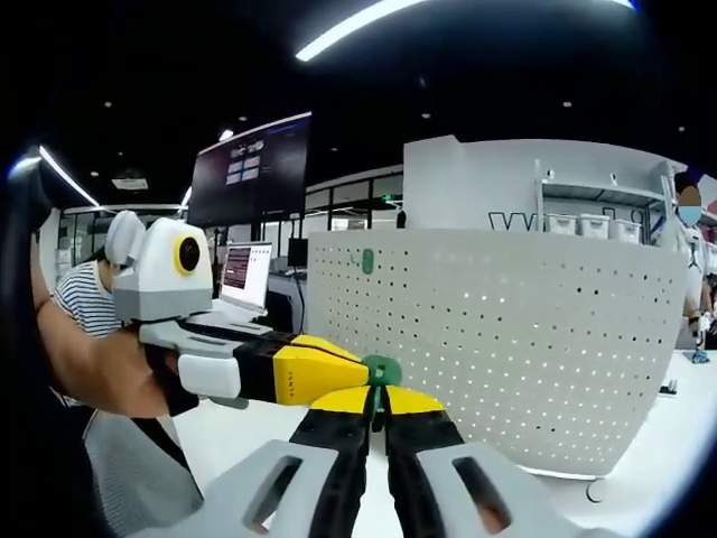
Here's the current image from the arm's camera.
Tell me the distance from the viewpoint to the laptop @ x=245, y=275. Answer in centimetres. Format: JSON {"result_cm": 79.7}
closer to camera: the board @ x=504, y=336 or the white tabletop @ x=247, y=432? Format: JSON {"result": "board"}
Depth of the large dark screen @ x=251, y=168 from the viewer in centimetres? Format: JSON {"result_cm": 65.6}
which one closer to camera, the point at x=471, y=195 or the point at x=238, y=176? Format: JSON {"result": "point at x=238, y=176"}
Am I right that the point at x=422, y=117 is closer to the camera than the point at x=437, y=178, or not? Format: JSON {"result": true}
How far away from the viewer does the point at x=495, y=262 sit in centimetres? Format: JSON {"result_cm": 27.7}
